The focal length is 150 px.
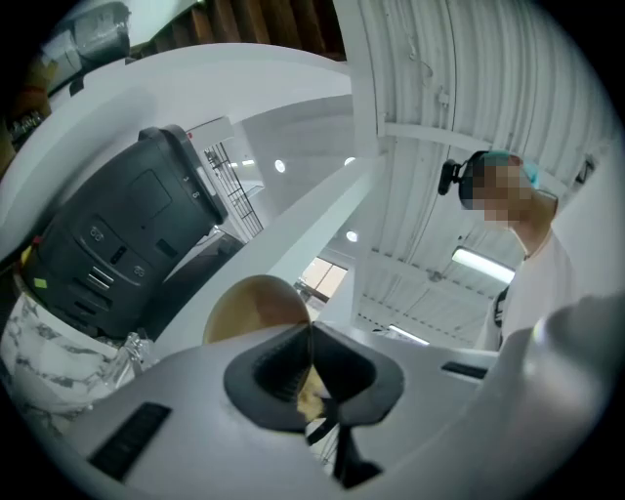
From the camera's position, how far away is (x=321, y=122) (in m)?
2.15

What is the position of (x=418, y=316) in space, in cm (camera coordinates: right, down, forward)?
(238.7, 150.3, 268.7)

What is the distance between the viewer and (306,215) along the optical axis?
2.464 feet

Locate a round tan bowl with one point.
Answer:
(249, 307)

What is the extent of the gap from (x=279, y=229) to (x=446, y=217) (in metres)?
1.73

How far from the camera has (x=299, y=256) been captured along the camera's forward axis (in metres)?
0.68

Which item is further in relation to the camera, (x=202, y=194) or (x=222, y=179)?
(x=222, y=179)

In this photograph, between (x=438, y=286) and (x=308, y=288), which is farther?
(x=308, y=288)

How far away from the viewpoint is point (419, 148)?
3.365ft

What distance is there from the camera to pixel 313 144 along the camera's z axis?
2.55 metres

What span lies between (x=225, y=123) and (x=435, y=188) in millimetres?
2396

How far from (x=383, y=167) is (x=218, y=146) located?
519.4 centimetres

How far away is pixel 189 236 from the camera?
0.56 metres

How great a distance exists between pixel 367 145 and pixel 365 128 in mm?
157

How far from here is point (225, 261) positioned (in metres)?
0.81

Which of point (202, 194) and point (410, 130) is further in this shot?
point (410, 130)

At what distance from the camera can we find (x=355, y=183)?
36.11 inches

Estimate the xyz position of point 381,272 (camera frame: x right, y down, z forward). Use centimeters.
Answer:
(129.7, 43.5, 255.2)
